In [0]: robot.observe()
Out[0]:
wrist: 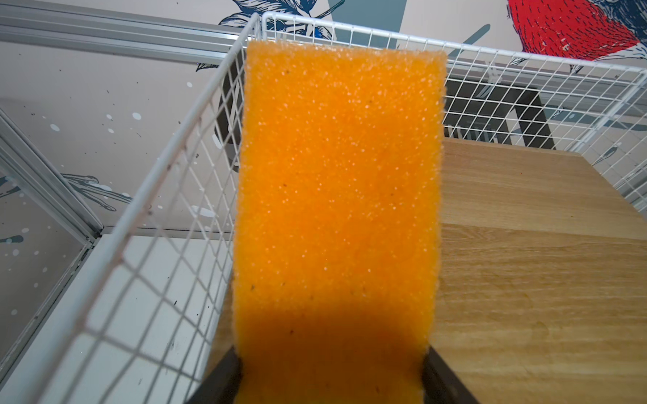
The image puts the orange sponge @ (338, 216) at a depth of 71 mm.
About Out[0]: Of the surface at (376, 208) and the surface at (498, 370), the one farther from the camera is the surface at (498, 370).
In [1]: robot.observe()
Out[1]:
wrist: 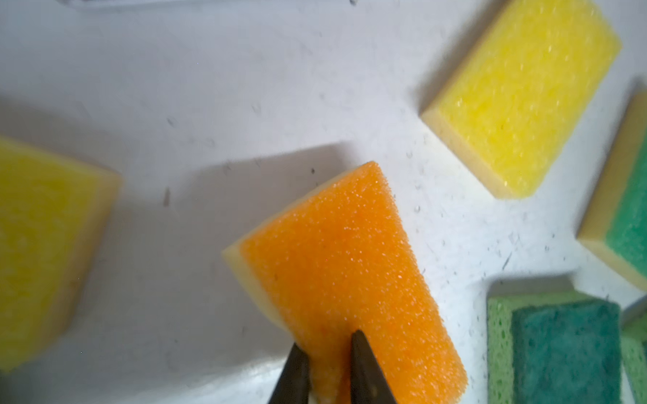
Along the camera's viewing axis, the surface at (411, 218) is 134 mm out.
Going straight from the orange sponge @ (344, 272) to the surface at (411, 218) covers 57 mm.
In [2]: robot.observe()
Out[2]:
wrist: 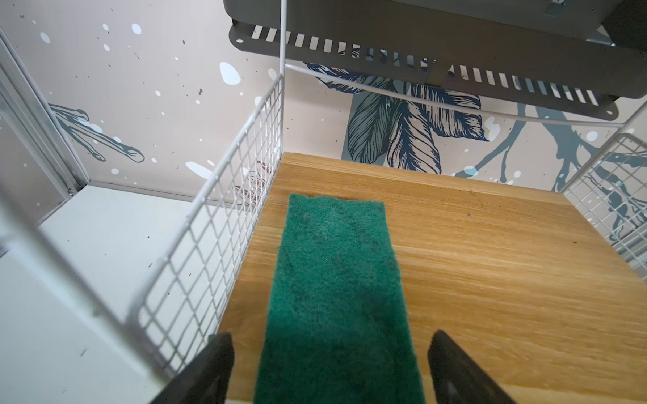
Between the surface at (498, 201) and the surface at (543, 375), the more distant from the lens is the surface at (498, 201).
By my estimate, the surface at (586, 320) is 150 mm from the camera.
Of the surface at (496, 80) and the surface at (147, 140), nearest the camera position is the surface at (496, 80).
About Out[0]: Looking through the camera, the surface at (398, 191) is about 73 mm away.
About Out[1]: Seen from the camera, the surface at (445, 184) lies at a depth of 138 mm.
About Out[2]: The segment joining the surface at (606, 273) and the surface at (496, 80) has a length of 181 mm.
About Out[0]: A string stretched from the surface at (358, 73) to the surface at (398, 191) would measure 35 mm.
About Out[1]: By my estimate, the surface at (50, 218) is 89 mm from the camera.
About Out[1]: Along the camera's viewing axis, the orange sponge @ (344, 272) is 98 mm out.
